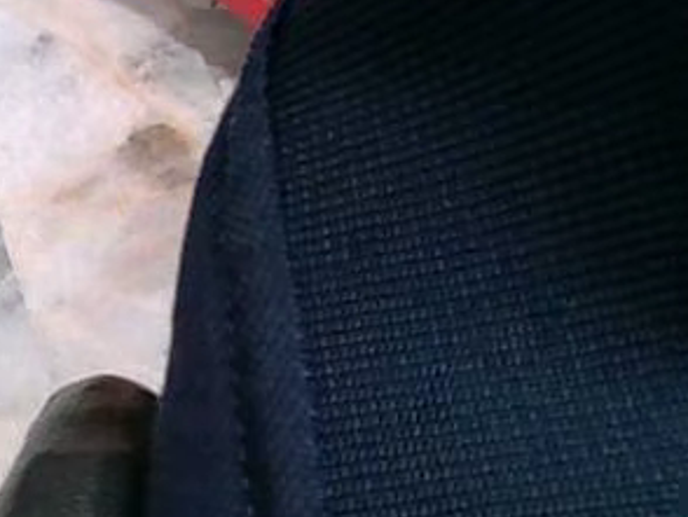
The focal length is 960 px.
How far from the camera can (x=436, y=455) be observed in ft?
0.21

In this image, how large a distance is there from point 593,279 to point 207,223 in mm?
29

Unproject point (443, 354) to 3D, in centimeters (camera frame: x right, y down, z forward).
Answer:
(0.7, 0.7, 6.6)

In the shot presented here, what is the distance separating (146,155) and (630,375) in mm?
1062

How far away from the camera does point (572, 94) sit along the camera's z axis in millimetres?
69

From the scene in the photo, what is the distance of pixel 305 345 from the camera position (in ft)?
0.22

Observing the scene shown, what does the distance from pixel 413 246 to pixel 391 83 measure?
0.040ft

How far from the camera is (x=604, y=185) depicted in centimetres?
6.9

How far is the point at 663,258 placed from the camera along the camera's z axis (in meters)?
0.07

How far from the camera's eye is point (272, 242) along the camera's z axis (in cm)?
6.9

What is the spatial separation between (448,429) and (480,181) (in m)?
0.02

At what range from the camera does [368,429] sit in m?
0.06

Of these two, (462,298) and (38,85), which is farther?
(38,85)

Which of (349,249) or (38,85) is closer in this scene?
(349,249)

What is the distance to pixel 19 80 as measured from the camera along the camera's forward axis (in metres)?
1.06

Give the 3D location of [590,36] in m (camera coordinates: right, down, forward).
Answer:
(0.016, -0.015, 0.068)

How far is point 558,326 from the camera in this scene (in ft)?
0.22

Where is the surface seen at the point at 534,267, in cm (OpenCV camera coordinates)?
(1.3, 0.1, 6.9)

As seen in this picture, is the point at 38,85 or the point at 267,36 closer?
the point at 267,36

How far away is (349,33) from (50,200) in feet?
3.24

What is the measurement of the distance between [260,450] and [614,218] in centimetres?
2.9
